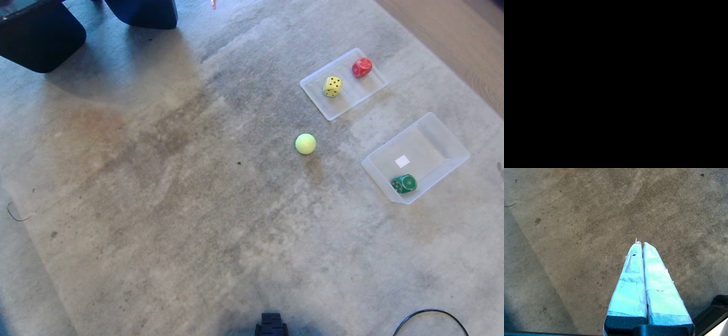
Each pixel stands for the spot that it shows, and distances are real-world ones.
Point [535, 317] and point [602, 214] sit about 44.5 centimeters from each other.
The depth of point [567, 267] is 59.9 centimeters.
The depth of point [544, 199] is 62.1 centimeters.
The camera is separated from point [701, 214] by 57.9 centimeters.
The distance from the camera to point [535, 317] is 59.5 centimeters.
The z-distance from the camera to point [608, 173] is 61.1 centimeters.
Point [602, 214] has a depth from the camera of 60.3 centimeters.
The depth at point [589, 185] is 61.2 centimeters.
